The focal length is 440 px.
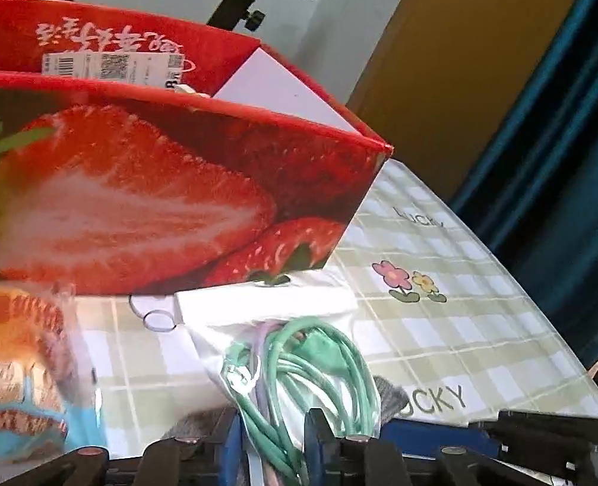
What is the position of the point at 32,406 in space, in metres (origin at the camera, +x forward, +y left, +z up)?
(0.135, 0.099, -0.058)

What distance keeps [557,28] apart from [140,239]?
905 millimetres

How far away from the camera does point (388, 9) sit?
85.0 centimetres

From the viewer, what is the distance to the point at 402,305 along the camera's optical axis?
1.232 feet

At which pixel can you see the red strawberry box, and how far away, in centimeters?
(89, 192), 19.8 centimeters

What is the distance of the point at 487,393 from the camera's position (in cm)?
32.6

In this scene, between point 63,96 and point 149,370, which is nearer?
point 63,96

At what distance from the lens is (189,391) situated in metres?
0.222

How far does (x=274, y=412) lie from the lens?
137mm

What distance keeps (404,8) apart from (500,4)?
0.189m

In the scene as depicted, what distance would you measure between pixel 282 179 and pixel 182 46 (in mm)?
225

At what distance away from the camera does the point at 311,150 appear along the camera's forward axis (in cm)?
23.9

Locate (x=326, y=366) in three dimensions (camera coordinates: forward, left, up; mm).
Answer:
(155, -10, -44)

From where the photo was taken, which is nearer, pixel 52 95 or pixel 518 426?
pixel 52 95

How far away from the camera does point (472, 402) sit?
1.010 feet

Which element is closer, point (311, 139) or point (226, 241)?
point (311, 139)

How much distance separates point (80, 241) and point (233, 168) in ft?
0.291

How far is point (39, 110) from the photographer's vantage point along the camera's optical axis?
6.32 inches
